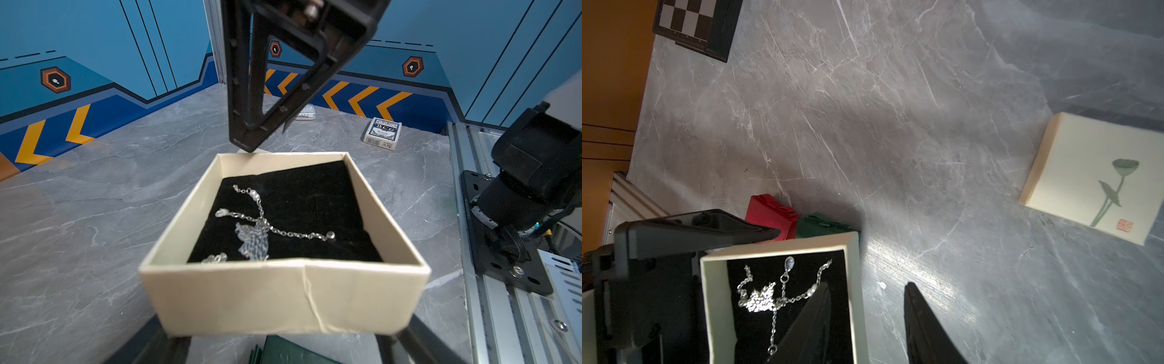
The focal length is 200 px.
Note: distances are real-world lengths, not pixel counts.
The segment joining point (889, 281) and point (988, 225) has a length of 13.9 cm.
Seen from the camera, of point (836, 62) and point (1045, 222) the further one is point (836, 62).
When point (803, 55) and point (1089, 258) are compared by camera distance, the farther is point (803, 55).
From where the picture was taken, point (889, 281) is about 26.9 cm away.
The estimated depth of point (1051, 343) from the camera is 21.0 cm.
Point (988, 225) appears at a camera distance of 22.9 cm.
